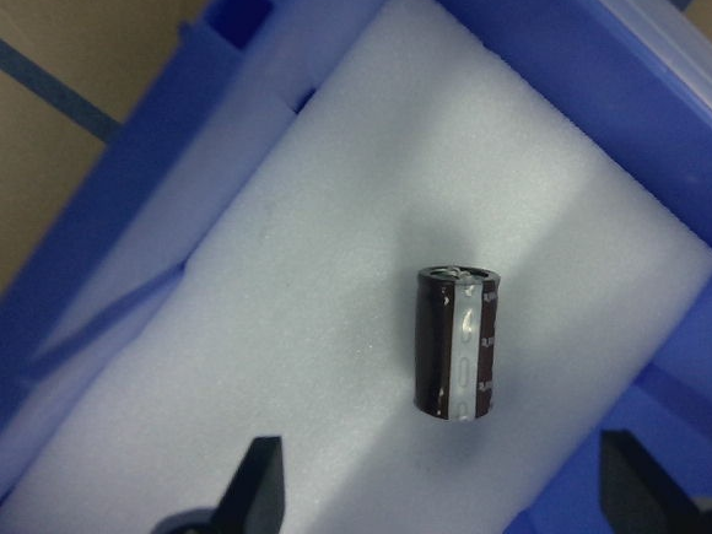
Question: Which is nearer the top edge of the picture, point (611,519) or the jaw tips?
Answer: The jaw tips are closer to the top edge than point (611,519).

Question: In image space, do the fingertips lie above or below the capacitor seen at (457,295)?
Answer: The fingertips appear below the capacitor seen at (457,295) in the shot.

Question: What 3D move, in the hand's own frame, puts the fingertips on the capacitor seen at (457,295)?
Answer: The gripper should go 0.011 meters right, 0.033 meters up and 0.055 meters forward.

